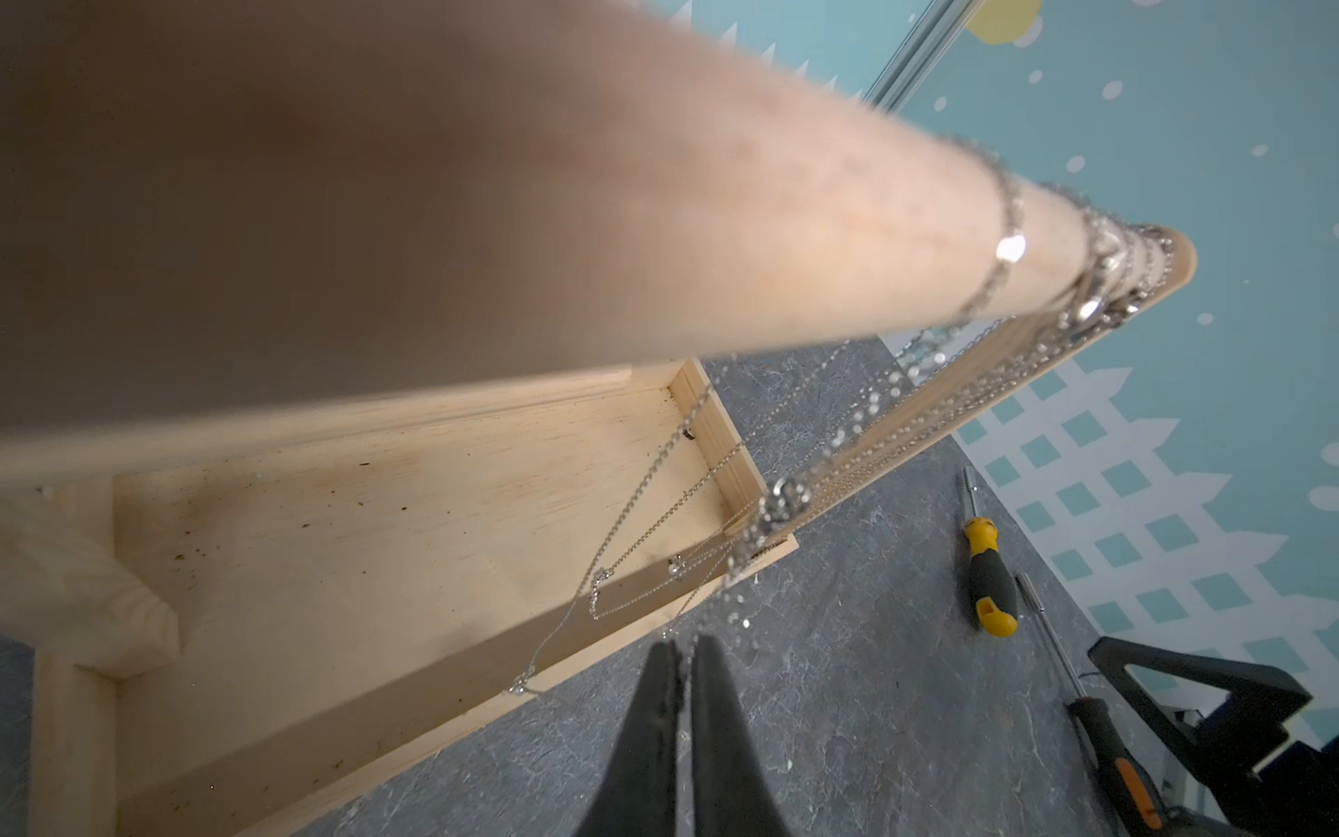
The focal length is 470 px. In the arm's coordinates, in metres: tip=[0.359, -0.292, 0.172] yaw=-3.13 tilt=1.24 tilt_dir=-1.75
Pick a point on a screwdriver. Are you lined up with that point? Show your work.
Screwdriver: pixel (992, 594)
Going straight down, the gripper lands at: (507, 763)
Offset right in the image ~ 0.368 m
Offset up in the image ~ 0.121 m
Image right, in the arm's axes = (cos(yaw), sin(yaw)) = (cos(-3.13), sin(-3.13)) = (-1.000, -0.012)
Image up, in the arm's axes = (-sin(yaw), cos(yaw)) = (0.012, -1.000)
Move = offset right * image right + offset up * image up = 0.368 * (-1.000, -0.012) + 0.121 * (0.012, -1.000) = (-0.367, -0.125) m
Goal = tip + move = (0.359, -0.292) + (-0.367, -0.125) = (-0.008, -0.417) m
Length of the move = sqrt((-0.367)**2 + (-0.125)**2) = 0.388 m
Lined up (within 0.02 m)? 0.388 >= 0.02, so no
